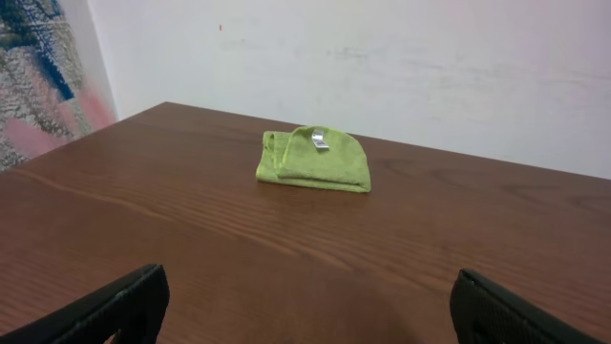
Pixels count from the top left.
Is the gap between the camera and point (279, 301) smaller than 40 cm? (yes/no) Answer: Yes.
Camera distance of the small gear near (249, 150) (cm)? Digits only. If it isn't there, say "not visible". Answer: not visible
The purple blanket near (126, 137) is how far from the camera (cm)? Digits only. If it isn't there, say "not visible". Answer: not visible
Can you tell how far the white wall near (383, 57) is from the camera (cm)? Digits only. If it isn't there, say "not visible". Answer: 57.6
